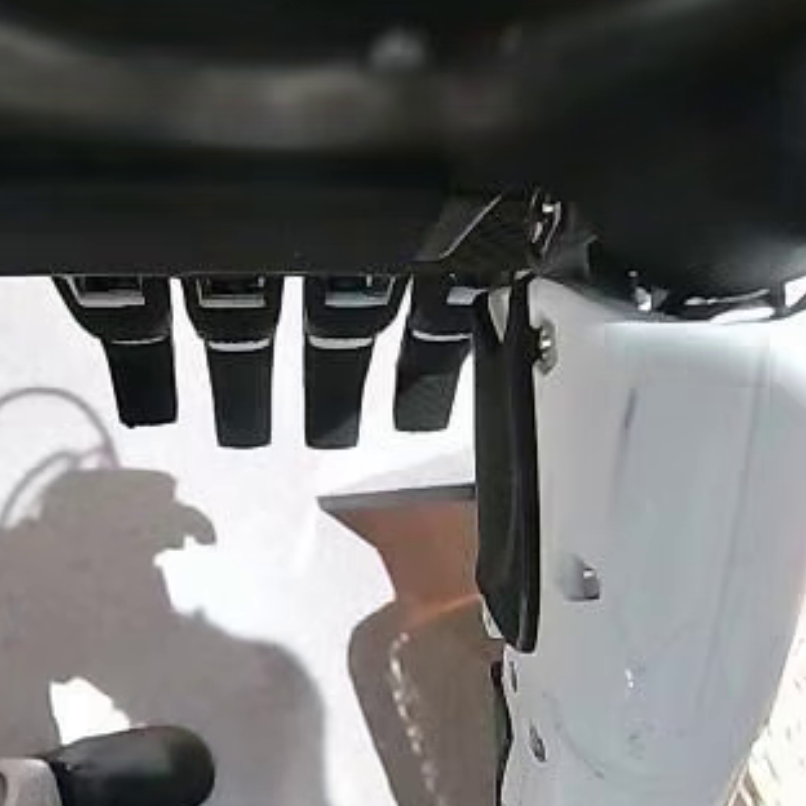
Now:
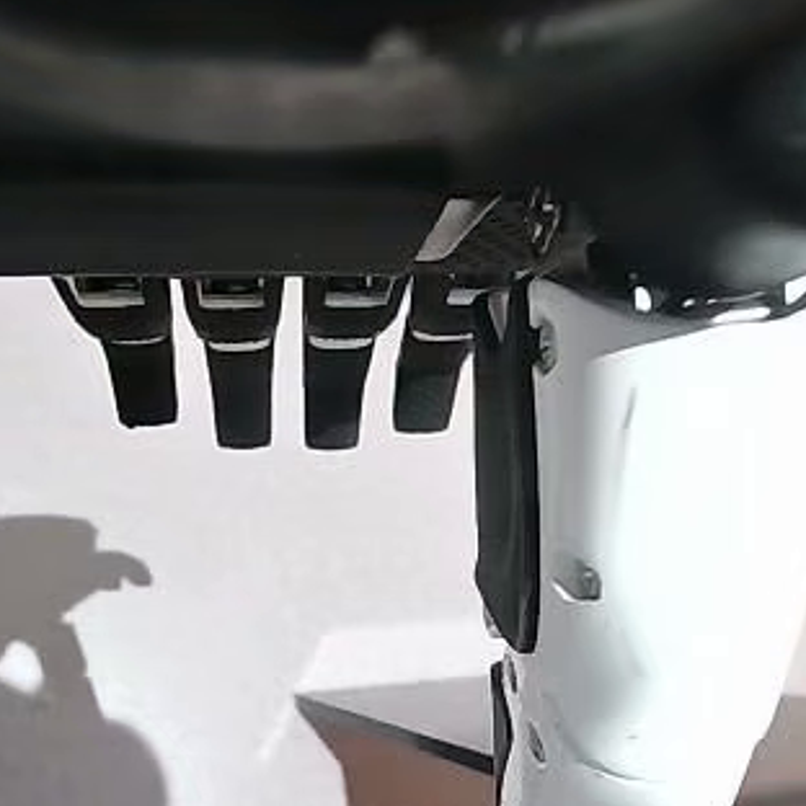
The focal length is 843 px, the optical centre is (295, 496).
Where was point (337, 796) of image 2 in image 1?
[380, 577]
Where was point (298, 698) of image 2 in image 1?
[320, 500]
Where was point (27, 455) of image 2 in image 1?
out of view
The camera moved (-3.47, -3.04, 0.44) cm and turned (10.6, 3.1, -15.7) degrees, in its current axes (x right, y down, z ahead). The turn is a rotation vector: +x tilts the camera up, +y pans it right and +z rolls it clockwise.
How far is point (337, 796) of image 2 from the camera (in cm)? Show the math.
Match in image 1: (380, 577)
Lens distortion: small
Without the rotation = (380, 577) rotated by (-10.6, -3.1, 15.7) degrees = (289, 751)
Shift in x = 289 - 337 = -48 px
Pixels from centre = 289 - 295 = -6 px
Depth = (focal length * move right - pixels from centre * move ahead) / shift = (843 * (-3.47) - (-6) * 0.44) / (-48) = (-2925.21 - (-2.64)) / (-48) = -2922.57 / (-48) = 60.9 cm
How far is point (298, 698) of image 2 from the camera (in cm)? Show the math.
Match in image 1: (320, 500)
Lens distortion: small
Without the rotation = (320, 500) rotated by (-10.6, -3.1, 15.7) degrees = (251, 656)
Shift in x = 251 - 298 = -47 px
Pixels from centre = 251 - 295 = -44 px
Depth = (focal length * move right - pixels from centre * move ahead) / shift = (843 * (-3.47) - (-44) * 0.44) / (-47) = (-2925.21 - (-19.36)) / (-47) = -2905.85 / (-47) = 61.8 cm
